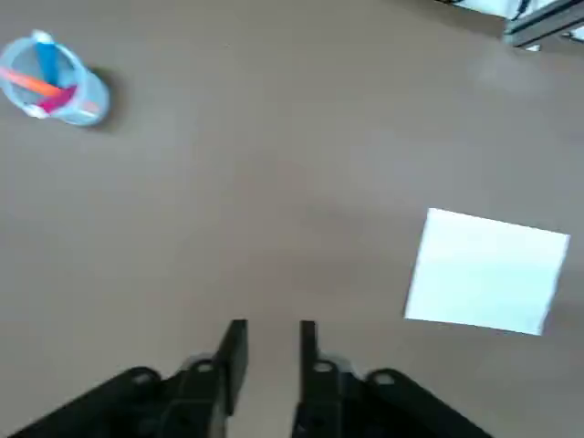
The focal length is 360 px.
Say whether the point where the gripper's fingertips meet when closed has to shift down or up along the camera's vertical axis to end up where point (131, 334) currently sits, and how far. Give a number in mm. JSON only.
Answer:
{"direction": "down", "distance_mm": 131}

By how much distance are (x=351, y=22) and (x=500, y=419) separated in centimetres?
83.4

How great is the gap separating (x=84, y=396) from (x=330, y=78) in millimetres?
565

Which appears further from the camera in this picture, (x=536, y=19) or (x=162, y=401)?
(x=536, y=19)

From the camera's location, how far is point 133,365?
58.6 centimetres

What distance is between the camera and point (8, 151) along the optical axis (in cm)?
50.5

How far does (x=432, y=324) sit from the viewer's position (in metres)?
0.68

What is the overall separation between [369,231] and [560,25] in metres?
0.40

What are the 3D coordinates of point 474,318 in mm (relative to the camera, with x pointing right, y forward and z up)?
(355, 691, -185)

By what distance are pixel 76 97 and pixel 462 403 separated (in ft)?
2.82

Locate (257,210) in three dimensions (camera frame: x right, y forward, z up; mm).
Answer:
(-59, 583, 23)

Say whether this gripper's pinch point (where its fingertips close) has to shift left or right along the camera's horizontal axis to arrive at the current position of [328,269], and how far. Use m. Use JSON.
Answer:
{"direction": "right", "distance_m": 0.070}

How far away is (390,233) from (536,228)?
1.002 ft

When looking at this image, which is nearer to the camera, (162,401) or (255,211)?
(162,401)

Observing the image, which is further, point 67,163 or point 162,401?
point 67,163

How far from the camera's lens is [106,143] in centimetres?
52.6

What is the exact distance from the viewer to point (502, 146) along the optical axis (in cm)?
64.6

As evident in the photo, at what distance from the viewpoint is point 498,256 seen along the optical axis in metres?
0.68

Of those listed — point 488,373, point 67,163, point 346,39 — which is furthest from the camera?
point 488,373

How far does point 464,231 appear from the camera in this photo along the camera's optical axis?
2.158 ft

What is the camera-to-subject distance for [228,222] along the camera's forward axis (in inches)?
22.73

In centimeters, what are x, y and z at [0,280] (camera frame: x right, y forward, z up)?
(-44.2, 52.9, -8.5)

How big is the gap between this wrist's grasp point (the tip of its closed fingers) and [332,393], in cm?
6.5

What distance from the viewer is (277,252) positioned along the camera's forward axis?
0.60 metres

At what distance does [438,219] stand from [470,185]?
0.284ft

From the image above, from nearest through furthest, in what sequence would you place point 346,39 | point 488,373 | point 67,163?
point 67,163, point 346,39, point 488,373

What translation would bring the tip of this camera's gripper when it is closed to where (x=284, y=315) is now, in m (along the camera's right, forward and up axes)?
(-0.008, 0.464, -0.109)
